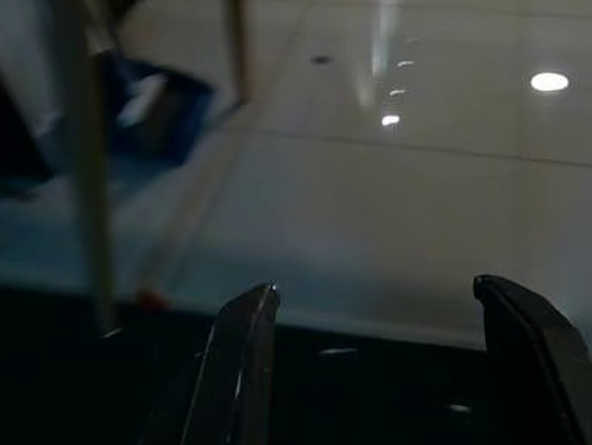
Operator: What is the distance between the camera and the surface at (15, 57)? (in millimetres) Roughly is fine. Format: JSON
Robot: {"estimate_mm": 1098}
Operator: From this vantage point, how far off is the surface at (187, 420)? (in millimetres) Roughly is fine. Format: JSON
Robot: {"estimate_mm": 75}
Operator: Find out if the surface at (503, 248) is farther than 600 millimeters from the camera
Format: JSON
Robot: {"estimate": true}
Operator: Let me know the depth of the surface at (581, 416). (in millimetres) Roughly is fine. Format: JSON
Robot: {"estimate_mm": 70}
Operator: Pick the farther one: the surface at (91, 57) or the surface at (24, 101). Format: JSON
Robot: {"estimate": "surface at (24, 101)"}
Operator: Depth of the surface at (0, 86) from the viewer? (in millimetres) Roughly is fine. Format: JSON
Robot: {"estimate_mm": 1078}
